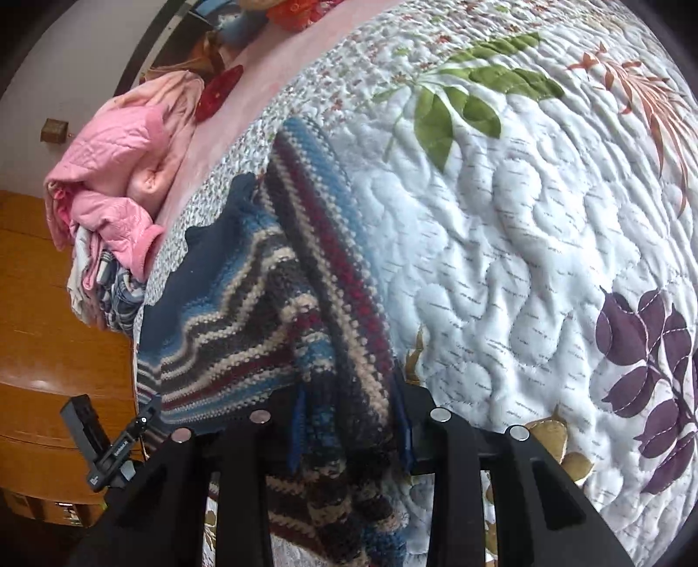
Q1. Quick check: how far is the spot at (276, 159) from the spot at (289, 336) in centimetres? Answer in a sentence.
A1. The distance is about 9.9 centimeters.

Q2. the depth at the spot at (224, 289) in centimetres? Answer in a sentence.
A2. It's roughly 16.2 centimeters from the lens.

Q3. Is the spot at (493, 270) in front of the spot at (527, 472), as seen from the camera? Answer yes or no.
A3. no

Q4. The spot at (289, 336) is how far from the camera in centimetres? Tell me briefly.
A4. Looks like 11.2 centimeters.

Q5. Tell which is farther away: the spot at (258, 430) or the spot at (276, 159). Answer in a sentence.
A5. The spot at (276, 159) is further.

